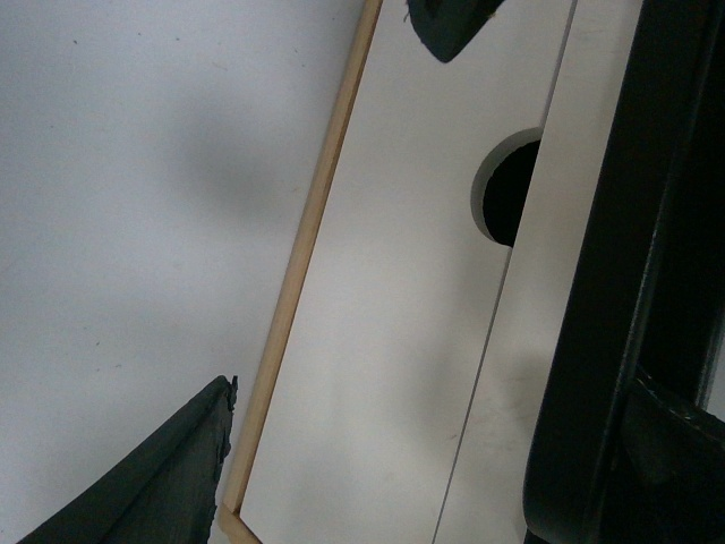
Measured point to point, point (697,297) and the black handle at (612,283) are 2.2cm apart.
The scene depth at point (33,427) is 17.5cm.
Looking through the camera, the black handle at (612,283) is about 8.5cm away.
From the viewpoint, point (177,166) is farther than point (9,205) by approximately 3.7cm.
